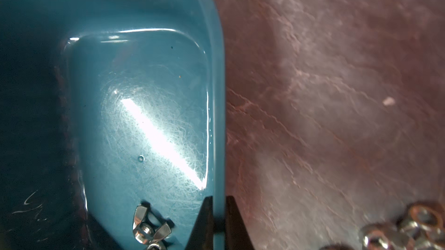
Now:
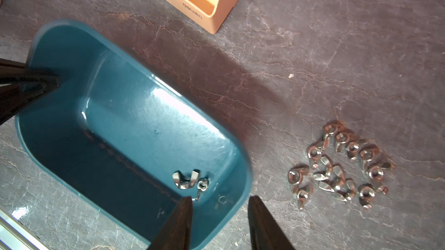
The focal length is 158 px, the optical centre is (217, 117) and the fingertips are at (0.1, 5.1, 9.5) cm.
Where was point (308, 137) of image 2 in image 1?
[372, 212]
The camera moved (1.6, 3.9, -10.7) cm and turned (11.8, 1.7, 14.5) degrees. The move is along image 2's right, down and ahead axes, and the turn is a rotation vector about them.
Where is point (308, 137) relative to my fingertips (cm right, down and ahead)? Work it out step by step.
Same point in image 1: (372, 212)
Lens distortion: small
With the camera's turn undone = (372, 212) rotated by (-11.8, -1.7, -14.5) degrees = (407, 210)
Disparity in x = 407 - 308 = 99 px
Pixels from centre = 407 - 217 = 190 px
Depth = (focal length × move right - pixels from centre × move ahead) / disparity = (158 × 1.6 - 190 × (-10.7)) / 99 = (252.8 - (-2033)) / 99 = 2285.8 / 99 = 23.1 cm
Right of the camera = (x - centre x) × depth / focal length = (308 - 217) × 23.1 / 158 = 13.3 cm
Down from the camera = (y - centre y) × depth / focal length = (137 - 117) × 23.1 / 158 = 2.9 cm
From the fingertips = (right, down, depth) - fingertips = (13.3, 2.9, 23.1) - (0.1, 5.1, 9.5) = (13.2, -2.2, 13.6) cm
Would the fingertips close on that exact spot? no
